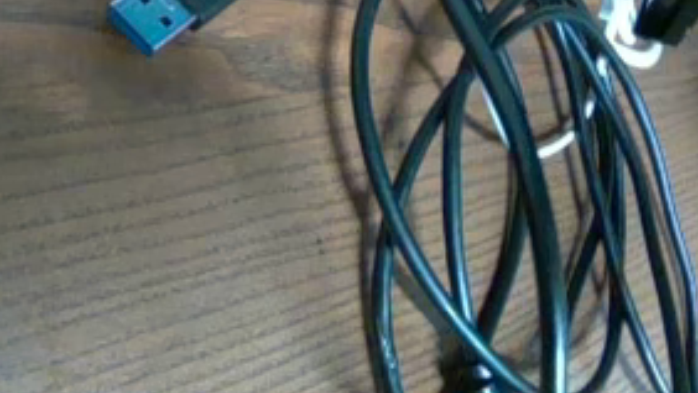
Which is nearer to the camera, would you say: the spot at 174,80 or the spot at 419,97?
the spot at 174,80
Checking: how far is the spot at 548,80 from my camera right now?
approximately 0.263 meters
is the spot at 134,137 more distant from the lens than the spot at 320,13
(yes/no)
no
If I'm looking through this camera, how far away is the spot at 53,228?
approximately 0.147 meters
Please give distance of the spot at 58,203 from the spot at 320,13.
approximately 0.082 meters
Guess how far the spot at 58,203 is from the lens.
approximately 0.148 meters
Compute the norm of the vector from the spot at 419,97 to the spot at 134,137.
approximately 0.086 meters
